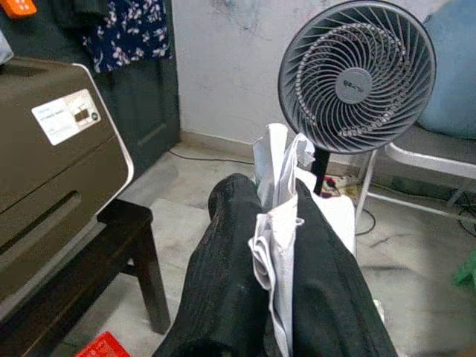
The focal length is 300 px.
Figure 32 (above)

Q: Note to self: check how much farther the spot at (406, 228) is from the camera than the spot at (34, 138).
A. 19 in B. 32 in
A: B. 32 in
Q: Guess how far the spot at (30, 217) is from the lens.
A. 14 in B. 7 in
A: A. 14 in
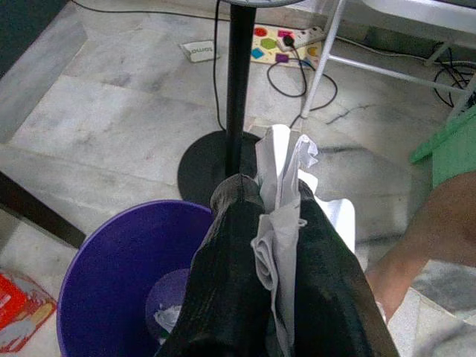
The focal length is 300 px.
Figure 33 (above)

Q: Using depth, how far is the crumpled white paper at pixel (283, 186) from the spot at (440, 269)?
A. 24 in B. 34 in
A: B. 34 in
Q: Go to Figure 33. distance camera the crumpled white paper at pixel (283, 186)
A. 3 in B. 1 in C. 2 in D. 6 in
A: A. 3 in
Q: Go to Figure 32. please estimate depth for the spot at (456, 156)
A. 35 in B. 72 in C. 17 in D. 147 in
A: A. 35 in
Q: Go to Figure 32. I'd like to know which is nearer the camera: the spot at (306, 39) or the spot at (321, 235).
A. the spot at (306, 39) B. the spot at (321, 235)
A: B. the spot at (321, 235)
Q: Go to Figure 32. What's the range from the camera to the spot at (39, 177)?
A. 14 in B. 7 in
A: A. 14 in
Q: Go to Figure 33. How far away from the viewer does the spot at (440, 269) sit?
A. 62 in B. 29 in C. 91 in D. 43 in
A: B. 29 in
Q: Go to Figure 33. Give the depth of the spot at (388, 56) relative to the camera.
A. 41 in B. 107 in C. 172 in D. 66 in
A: A. 41 in
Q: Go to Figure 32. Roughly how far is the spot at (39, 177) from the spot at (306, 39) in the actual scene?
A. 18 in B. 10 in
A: A. 18 in
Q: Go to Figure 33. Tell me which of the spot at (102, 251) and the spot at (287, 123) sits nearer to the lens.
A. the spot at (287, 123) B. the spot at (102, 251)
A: B. the spot at (102, 251)
